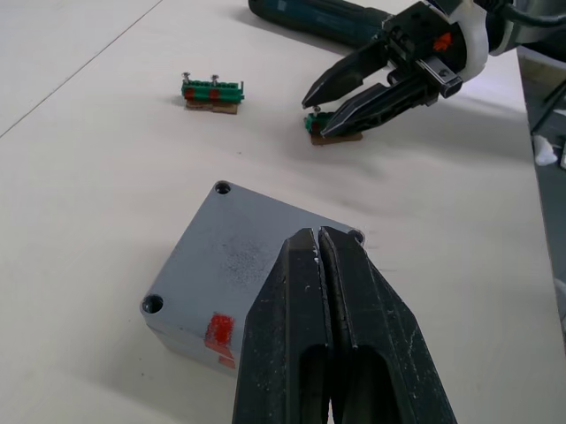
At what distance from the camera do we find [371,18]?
0.34 metres

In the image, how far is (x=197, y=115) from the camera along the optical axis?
280 millimetres

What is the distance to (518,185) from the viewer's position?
27.6 cm

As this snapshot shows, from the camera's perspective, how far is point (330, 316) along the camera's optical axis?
66mm

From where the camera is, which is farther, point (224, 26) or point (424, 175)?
point (224, 26)

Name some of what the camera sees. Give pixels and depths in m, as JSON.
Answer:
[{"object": "lid", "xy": [257, 257], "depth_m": 0.151}]

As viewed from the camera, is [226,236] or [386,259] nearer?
[226,236]

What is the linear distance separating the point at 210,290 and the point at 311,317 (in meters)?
0.09

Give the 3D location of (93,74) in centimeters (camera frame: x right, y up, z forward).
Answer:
(-16.3, 11.6, 29.6)

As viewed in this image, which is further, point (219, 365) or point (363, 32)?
point (363, 32)

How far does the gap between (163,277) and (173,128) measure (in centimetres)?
16.0

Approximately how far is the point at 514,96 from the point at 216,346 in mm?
396

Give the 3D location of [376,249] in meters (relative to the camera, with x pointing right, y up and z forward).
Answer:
(0.059, -0.025, 0.224)

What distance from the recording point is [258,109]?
0.956 ft

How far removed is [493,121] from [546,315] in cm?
19.0

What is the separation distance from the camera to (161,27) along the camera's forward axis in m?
0.35

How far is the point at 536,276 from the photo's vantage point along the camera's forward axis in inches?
9.02

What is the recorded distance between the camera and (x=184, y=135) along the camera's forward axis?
265 millimetres
